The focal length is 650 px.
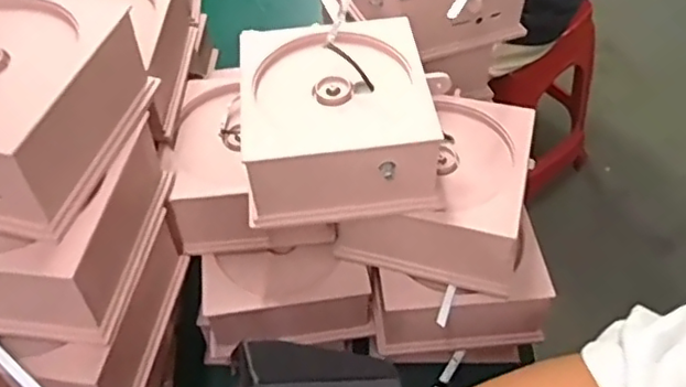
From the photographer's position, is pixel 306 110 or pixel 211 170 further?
pixel 211 170

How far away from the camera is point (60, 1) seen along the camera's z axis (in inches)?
12.25

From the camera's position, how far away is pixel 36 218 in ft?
0.939

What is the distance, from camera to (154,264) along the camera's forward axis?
15.55 inches

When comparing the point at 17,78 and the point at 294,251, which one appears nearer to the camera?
the point at 17,78

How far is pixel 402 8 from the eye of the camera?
1.340ft

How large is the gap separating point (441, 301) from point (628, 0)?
5.900ft

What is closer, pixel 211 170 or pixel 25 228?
pixel 25 228

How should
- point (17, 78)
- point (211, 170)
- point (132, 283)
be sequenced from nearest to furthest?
point (17, 78), point (132, 283), point (211, 170)

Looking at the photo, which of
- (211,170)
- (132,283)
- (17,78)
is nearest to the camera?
(17,78)

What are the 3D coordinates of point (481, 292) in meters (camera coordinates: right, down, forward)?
(0.083, 0.058, 0.397)

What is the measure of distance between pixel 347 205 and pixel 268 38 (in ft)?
0.364

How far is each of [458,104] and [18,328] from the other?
28.3cm

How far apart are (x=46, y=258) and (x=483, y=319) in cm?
26.9

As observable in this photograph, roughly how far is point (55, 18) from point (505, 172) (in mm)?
264

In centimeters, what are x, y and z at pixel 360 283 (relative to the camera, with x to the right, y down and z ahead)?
(1.1, 5.5, 41.1)

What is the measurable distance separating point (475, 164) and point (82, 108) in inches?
8.97

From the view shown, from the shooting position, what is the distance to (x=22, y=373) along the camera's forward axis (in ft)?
1.011

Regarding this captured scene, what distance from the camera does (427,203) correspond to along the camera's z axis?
36.6 centimetres

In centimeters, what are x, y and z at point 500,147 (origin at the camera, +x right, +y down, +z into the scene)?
(9.8, -3.0, 40.2)

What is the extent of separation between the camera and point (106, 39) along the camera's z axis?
29.8 centimetres

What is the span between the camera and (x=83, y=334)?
1.038 ft

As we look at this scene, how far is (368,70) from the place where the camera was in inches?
14.55
